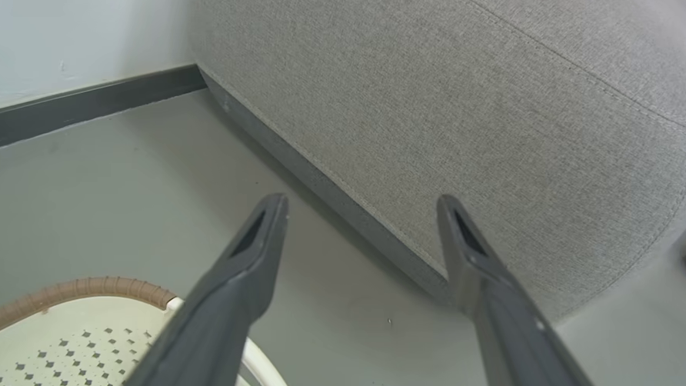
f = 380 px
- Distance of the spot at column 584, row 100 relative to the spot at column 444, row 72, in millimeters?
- 100 millimeters.
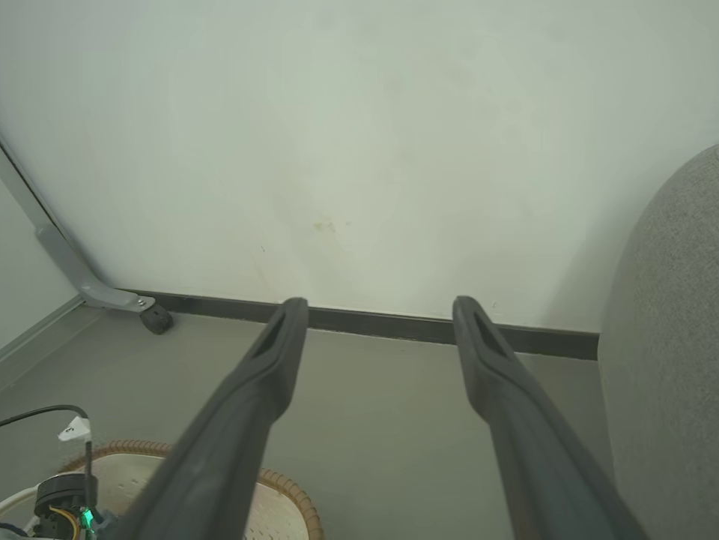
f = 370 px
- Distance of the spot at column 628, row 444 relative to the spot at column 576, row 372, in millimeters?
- 244 millimeters.
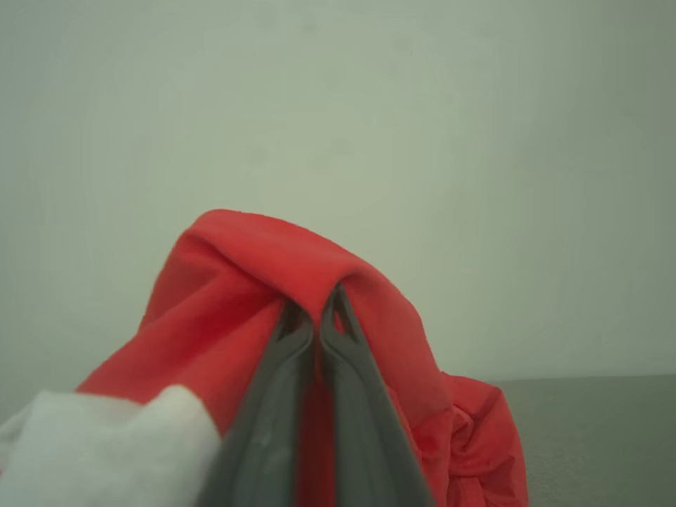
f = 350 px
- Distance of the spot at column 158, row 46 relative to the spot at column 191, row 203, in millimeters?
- 218 millimeters.
